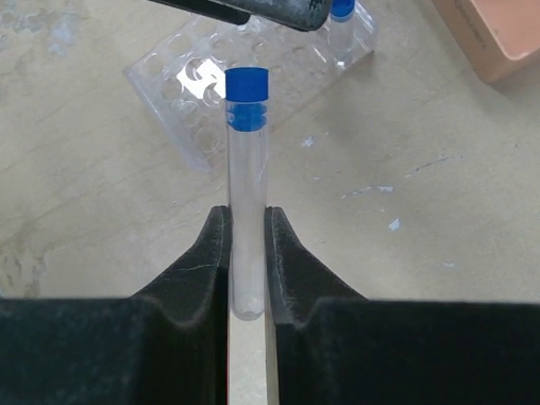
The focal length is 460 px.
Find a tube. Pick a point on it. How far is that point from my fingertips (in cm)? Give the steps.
Where the fingertips would meet: pixel (249, 216), depth ≈ 15.0 cm
Tube: pixel (247, 79), depth ≈ 12.8 cm
Ahead = object depth - fingertip depth = 12.8 - 15.0 = -2.2 cm
Right of the fingertips ≈ 0.0 cm
Down from the fingertips ≈ -4.0 cm
Distance = sqrt(ahead^2 + right^2 + down^2) = sqrt((-2.2)^2 + 0.0^2 + (-4.0)^2) = 4.6 cm
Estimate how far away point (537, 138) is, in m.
0.26
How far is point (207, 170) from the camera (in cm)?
29.7
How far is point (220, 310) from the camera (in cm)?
7.3
